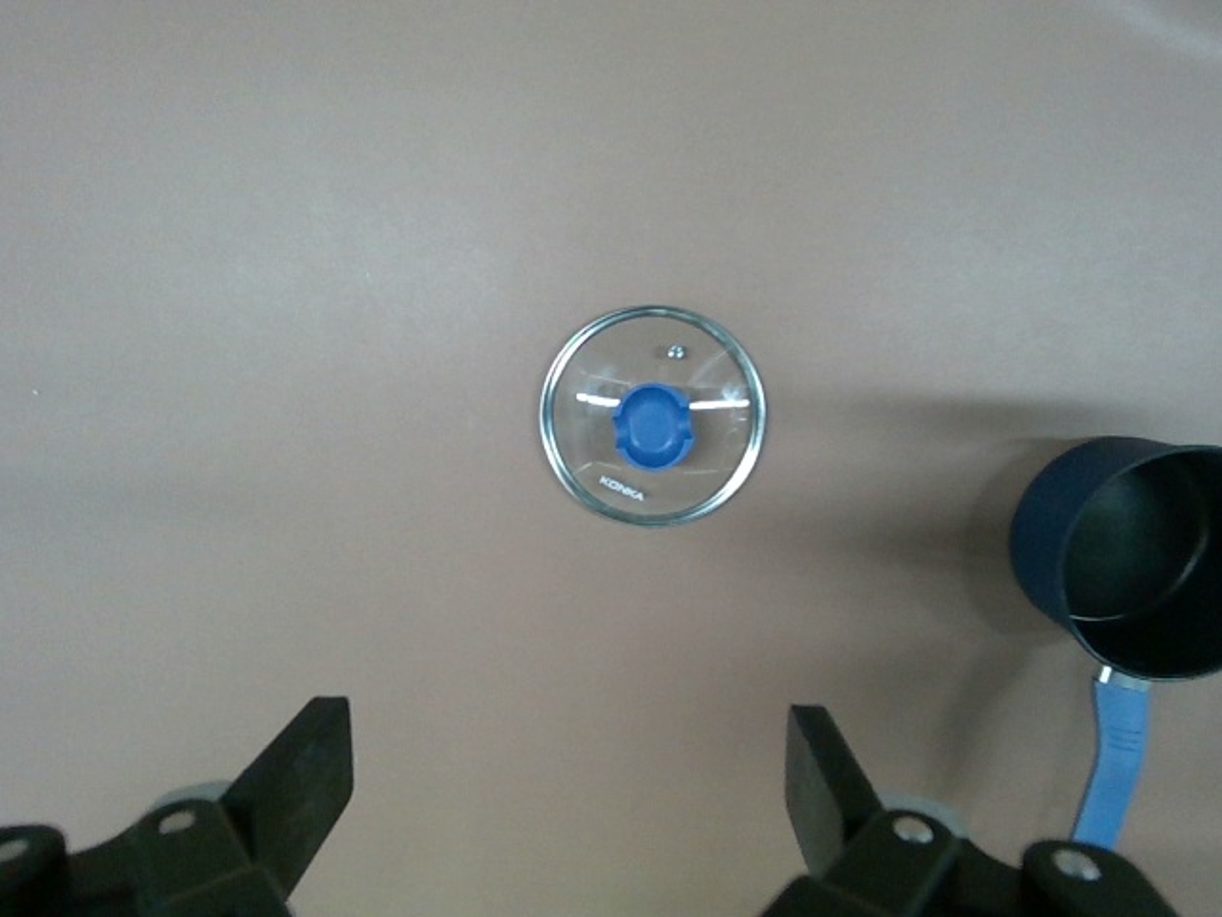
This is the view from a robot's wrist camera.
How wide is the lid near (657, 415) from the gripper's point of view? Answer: About 17.4 cm.
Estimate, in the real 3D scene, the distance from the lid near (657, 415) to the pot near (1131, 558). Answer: Straight line: 40.1 cm.
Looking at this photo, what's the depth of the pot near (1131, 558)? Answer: It's 58.4 cm away.
